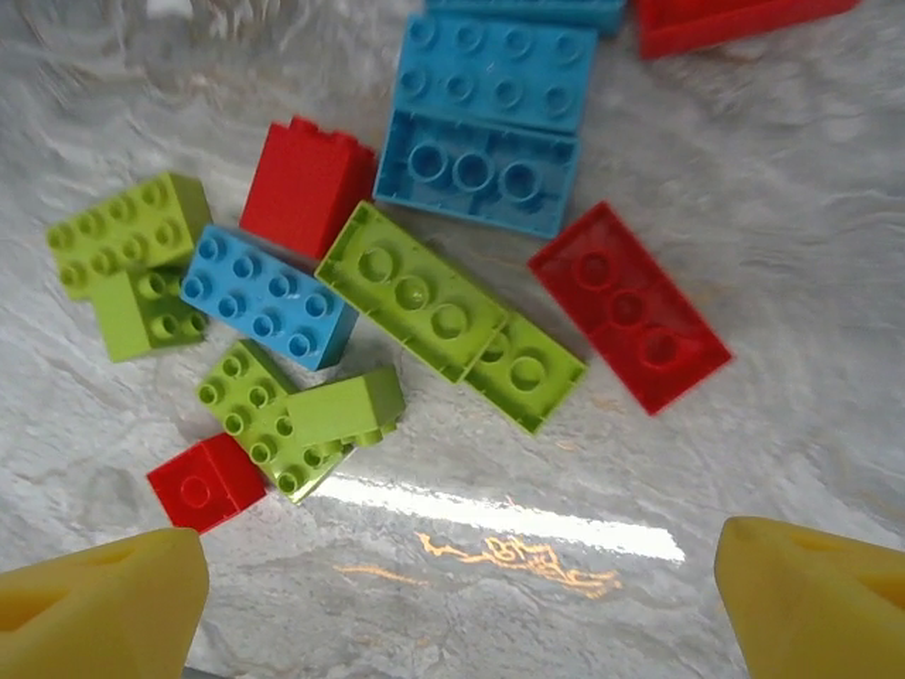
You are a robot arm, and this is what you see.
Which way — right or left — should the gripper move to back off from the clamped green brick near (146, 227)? right
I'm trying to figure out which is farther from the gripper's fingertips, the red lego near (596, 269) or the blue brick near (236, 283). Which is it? the blue brick
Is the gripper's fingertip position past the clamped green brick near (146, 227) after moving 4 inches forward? nope
